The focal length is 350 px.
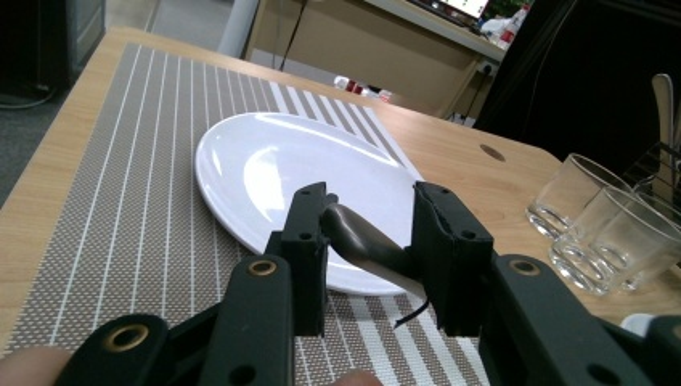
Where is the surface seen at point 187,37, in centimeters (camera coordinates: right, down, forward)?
(-96.7, -98.0, 219.5)

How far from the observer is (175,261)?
0.18 meters

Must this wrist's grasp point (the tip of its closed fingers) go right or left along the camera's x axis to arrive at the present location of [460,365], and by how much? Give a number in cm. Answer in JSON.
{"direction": "right", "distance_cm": 6.1}

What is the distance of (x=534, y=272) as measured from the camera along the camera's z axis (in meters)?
0.07

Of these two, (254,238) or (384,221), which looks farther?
(384,221)

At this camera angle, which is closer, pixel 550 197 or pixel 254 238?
pixel 254 238

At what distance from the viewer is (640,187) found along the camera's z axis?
0.48 m

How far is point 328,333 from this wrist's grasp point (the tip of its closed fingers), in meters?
0.10

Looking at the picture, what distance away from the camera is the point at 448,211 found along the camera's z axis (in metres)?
0.09

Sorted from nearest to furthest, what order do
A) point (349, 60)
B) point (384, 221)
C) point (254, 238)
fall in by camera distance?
point (254, 238) < point (384, 221) < point (349, 60)

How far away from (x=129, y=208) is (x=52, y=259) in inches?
1.82

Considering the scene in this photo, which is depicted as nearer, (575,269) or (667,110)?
(575,269)

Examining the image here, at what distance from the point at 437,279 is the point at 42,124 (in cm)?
143.5

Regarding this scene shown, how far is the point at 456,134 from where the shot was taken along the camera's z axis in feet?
1.87

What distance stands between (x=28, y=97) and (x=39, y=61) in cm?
17.9

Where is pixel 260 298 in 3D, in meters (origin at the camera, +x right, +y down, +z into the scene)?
(-0.014, 0.018, 0.060)

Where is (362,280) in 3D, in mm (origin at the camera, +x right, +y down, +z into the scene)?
(13, 51, 203)

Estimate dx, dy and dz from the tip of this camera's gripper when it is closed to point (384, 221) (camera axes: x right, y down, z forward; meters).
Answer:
(0.027, 0.016, 0.171)

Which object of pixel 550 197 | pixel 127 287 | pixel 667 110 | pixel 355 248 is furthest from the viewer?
pixel 667 110

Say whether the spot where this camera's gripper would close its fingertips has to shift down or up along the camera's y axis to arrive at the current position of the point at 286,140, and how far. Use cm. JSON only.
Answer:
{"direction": "up", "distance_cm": 5.4}

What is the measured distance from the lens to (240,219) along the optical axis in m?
0.21

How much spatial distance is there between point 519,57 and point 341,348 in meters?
1.71

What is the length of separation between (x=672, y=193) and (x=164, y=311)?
59.4cm

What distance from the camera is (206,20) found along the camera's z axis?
2.61 meters

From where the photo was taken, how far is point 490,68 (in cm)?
191.7

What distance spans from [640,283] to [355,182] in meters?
0.34

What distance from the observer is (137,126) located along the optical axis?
0.842 ft
